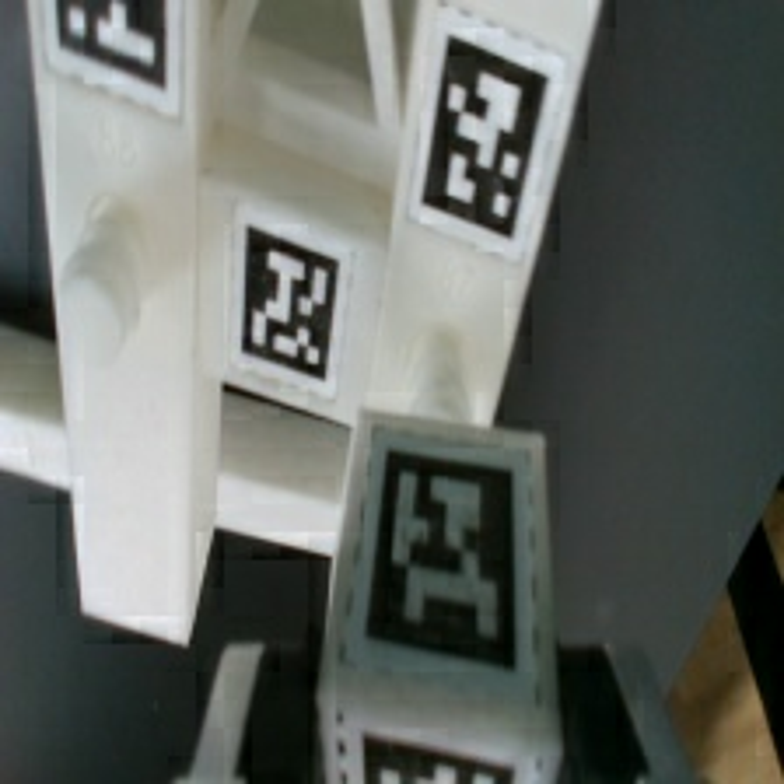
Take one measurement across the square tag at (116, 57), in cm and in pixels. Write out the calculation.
Physical span ≈ 2.5 cm
Endpoints: (50, 57), (180, 57)
Apparent span = 180 - 50 = 130 px
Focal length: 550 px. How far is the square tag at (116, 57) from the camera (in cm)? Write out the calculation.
Depth = focal length · physical span / apparent span = 550 · 2.5 / 130 = 10.6 cm
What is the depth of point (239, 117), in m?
0.12
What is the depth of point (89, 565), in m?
0.15
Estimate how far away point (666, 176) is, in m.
0.22
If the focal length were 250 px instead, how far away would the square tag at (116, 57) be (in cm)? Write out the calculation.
Depth = focal length · physical span / apparent span = 250 · 2.5 / 130 = 4.8 cm
